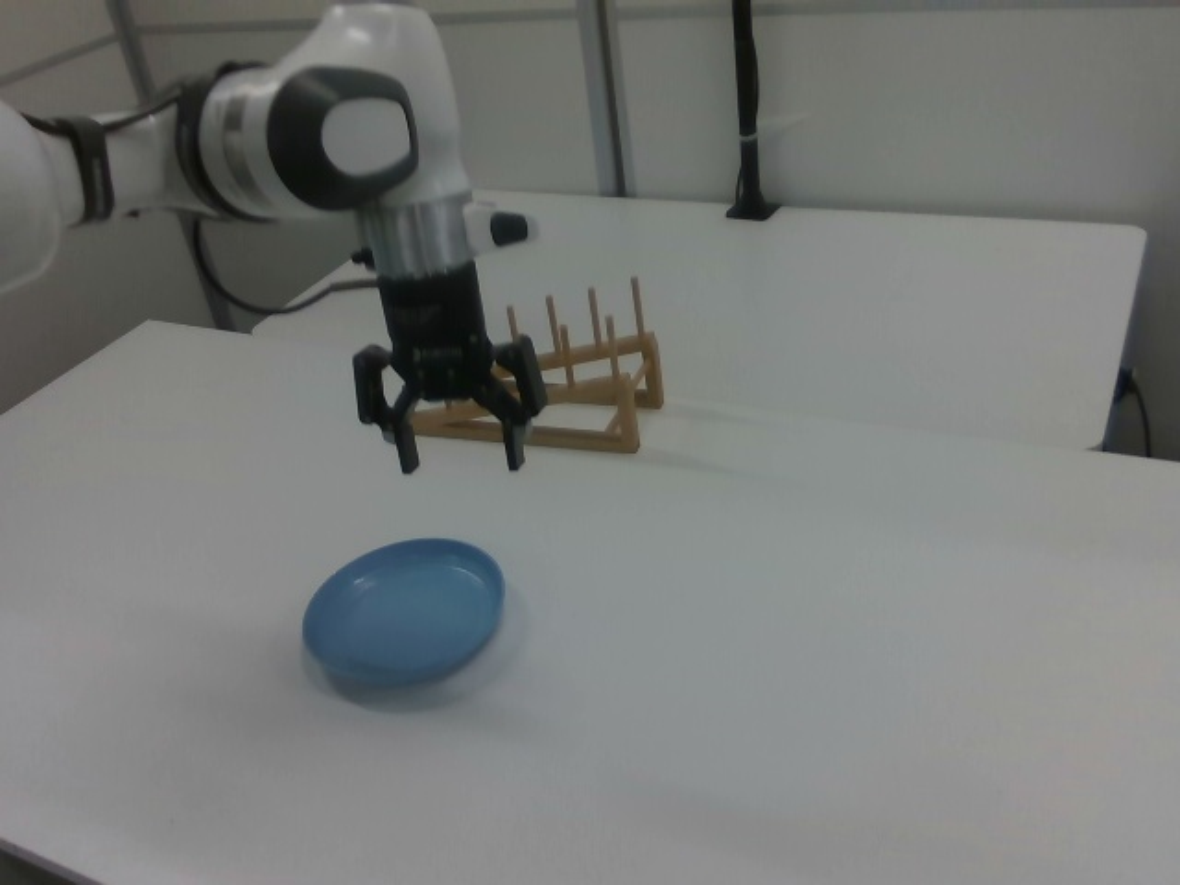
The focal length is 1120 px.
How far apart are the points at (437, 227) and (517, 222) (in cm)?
6.9
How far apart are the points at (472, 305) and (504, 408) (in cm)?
8.2
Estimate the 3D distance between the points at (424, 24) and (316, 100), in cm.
12.0
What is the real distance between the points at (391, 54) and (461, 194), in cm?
10.7
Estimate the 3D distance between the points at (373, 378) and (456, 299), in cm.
10.8
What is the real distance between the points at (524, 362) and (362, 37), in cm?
25.2
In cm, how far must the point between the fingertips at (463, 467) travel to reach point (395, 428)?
6.2
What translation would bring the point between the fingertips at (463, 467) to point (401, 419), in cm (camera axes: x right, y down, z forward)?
-4.8, -3.8, -1.6
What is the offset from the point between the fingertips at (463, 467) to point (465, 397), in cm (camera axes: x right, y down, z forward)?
0.5, -5.5, -3.6
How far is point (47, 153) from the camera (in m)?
0.585
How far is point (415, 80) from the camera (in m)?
0.762
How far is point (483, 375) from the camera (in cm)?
85.6
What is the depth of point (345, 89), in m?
0.707
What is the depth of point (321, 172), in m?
0.702
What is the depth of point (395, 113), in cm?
73.4
